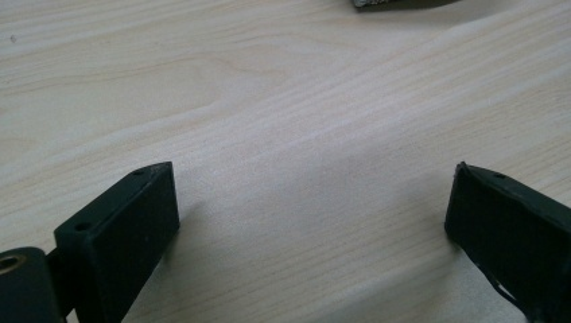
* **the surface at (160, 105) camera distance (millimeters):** 125
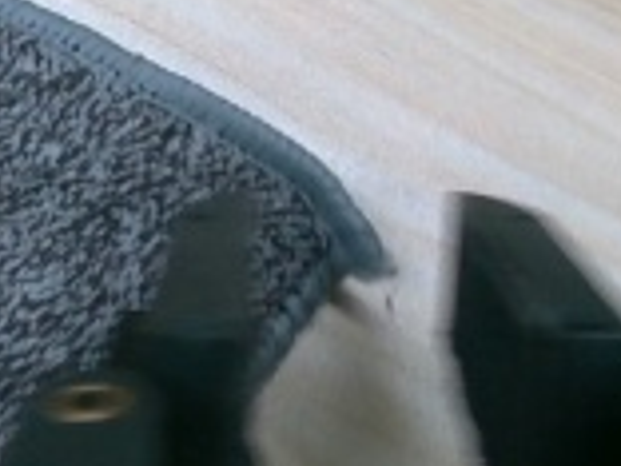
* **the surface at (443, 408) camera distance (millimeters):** 125
